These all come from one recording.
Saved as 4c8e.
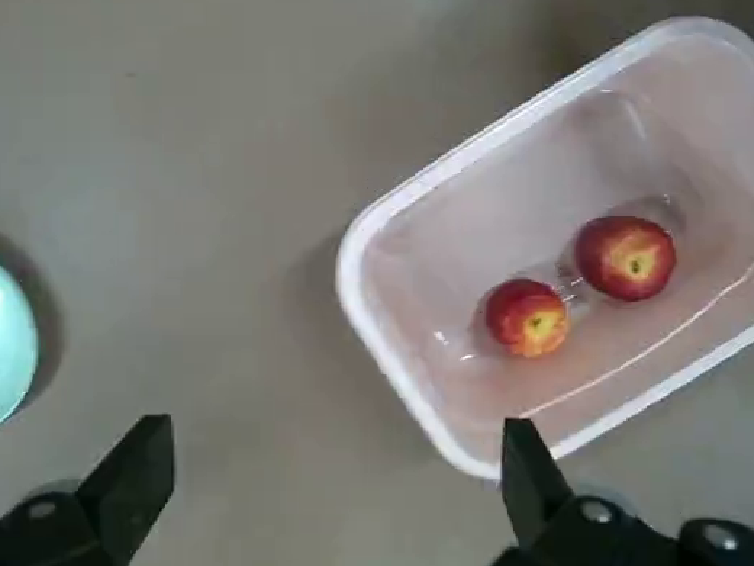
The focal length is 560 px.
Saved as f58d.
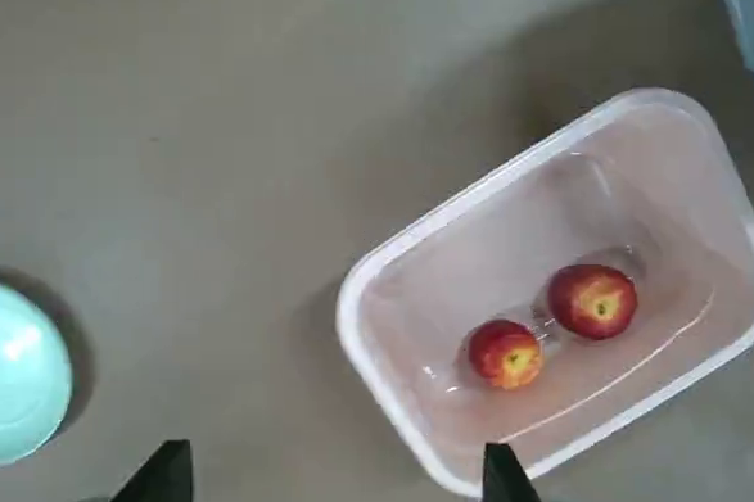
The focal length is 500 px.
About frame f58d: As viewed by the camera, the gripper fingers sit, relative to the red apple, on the left.
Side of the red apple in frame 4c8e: right.
